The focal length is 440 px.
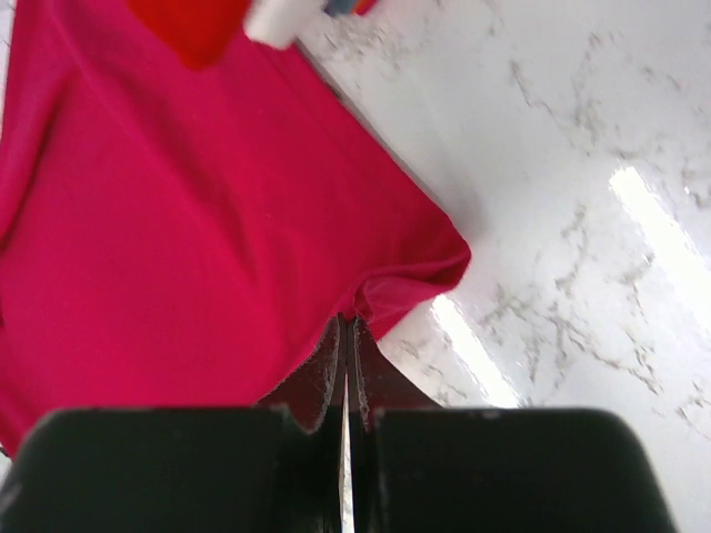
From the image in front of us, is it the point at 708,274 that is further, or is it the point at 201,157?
the point at 201,157

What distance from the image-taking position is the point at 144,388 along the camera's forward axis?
0.365 metres

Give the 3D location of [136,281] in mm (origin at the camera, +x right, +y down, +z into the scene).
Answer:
(-168, 11, 335)

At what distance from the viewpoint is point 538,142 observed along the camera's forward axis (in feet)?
0.636

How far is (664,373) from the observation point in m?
0.195

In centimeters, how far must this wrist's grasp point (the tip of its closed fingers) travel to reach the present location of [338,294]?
10.7

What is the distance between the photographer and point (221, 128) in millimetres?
262

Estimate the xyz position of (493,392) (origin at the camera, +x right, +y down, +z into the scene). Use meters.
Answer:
(0.076, 0.067, 0.233)

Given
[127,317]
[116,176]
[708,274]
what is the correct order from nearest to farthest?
[708,274] < [116,176] < [127,317]

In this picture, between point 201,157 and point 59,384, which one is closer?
point 201,157

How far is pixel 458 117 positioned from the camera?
0.675 ft

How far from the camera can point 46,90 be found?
312 millimetres

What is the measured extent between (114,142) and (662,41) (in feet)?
1.055

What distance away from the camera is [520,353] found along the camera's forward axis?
22.2 cm

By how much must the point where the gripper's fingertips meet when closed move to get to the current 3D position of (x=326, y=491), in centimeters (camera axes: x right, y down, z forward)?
(-0.2, 0.9, -9.1)

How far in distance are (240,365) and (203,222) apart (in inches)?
4.07

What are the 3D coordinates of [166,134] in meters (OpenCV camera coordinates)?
(-0.119, -0.085, 0.275)

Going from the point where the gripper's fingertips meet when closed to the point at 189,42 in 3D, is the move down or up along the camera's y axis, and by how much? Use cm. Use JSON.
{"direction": "up", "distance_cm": 9.6}

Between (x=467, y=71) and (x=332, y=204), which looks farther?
(x=332, y=204)

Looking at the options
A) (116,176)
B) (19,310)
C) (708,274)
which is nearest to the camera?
(708,274)

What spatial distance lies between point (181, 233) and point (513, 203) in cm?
21.6

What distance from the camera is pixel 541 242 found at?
8.03 inches

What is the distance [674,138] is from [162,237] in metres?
0.299

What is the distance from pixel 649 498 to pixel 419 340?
0.711 ft

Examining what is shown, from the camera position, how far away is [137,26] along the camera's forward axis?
0.884 feet

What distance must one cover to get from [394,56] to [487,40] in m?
0.044

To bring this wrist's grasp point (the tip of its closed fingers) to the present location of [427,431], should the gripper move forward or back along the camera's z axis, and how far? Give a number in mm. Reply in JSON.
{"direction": "back", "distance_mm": 116}
